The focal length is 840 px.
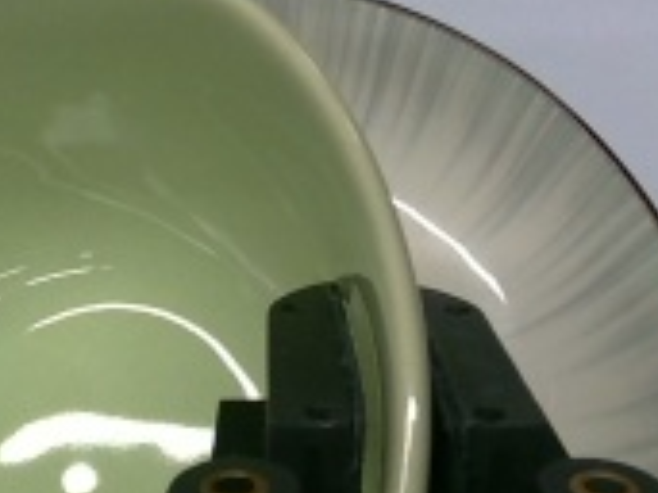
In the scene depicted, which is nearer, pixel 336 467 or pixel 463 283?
pixel 336 467

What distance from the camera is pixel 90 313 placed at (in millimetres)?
130

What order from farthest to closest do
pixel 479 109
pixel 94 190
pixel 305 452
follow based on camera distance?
1. pixel 479 109
2. pixel 94 190
3. pixel 305 452

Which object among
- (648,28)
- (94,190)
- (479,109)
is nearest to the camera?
(94,190)

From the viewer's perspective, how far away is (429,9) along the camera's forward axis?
190mm

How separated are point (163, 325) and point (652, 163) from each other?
0.331 feet

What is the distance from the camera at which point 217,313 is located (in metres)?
0.128

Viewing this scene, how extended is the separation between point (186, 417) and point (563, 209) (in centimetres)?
6.9

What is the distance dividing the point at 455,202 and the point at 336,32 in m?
0.038

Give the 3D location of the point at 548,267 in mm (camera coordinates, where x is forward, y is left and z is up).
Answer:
(139, -36, -4)

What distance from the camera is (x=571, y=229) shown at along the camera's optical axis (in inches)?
5.36

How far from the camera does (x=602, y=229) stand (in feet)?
0.433

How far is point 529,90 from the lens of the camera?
13.9 centimetres

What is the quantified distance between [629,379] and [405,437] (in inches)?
2.75

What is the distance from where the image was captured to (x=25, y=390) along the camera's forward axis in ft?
0.413

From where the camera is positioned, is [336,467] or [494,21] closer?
[336,467]

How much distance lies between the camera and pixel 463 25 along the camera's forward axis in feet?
0.614

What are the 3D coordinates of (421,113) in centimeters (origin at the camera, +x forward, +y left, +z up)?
(15.1, -1.6, 2.3)

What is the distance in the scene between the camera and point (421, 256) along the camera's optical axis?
15.2 centimetres

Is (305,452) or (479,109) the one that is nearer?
(305,452)

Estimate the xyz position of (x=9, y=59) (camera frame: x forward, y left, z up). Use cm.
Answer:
(9.7, 3.7, 2.2)

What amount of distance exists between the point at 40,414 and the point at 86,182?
0.123 feet
